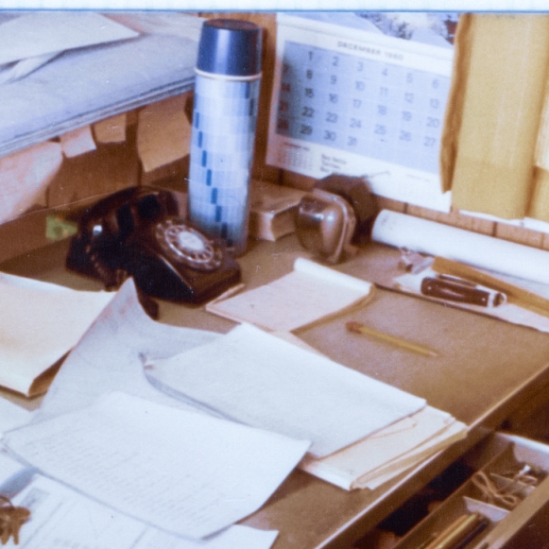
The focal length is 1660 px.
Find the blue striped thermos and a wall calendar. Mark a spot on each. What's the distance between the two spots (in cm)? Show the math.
Blue striped thermos: pixel (225, 128), depth ~ 243.3 cm
Wall calendar: pixel (363, 99), depth ~ 259.3 cm
Gap in the image plane ~ 22.8 cm
Depth gap = 259.3 - 243.3 = 16.0 cm
Straight-line distance = sqrt(gap in the image plane**2 + depth gap**2) = sqrt(22.8**2 + 16.0**2) = 27.9 cm
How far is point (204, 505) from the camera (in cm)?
189.0
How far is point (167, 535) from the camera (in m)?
1.848
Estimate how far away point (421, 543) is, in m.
2.056
